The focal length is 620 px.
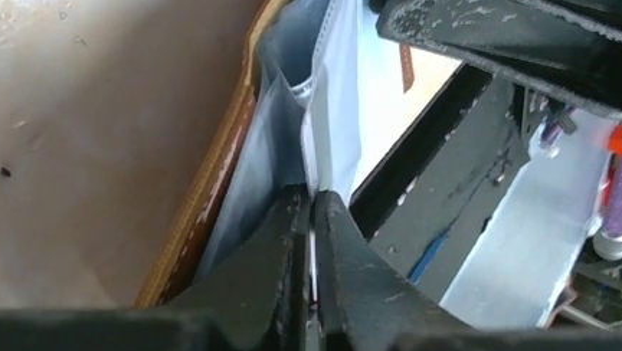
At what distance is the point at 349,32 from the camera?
0.174 metres

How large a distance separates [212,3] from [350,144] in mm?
72

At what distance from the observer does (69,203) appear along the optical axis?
13.1cm

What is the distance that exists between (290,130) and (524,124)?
0.900 ft

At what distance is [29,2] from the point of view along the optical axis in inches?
4.20

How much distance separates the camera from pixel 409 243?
1.021 ft

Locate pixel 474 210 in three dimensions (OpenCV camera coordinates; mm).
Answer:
(97, 20, 374)

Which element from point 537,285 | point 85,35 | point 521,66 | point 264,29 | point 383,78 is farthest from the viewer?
point 537,285

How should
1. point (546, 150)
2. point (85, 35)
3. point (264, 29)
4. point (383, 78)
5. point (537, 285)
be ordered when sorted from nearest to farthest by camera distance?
point (85, 35) < point (264, 29) < point (383, 78) < point (546, 150) < point (537, 285)

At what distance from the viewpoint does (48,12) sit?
4.35 inches

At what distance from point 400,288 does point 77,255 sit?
0.081m

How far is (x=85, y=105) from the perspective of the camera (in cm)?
12.5

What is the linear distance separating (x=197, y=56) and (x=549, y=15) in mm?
99

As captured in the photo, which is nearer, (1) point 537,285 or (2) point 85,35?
(2) point 85,35

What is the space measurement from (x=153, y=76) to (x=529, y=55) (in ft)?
0.366

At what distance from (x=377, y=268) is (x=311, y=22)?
0.266ft

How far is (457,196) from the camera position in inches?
13.56

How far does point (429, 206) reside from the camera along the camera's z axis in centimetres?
31.7

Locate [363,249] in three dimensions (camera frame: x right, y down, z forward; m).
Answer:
(0.009, 0.012, 0.104)

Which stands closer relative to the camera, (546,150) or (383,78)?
(383,78)

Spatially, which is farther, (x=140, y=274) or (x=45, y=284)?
(x=140, y=274)

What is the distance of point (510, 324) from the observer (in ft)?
2.067

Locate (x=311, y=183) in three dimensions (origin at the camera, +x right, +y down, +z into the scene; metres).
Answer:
(0.000, 0.002, 0.153)
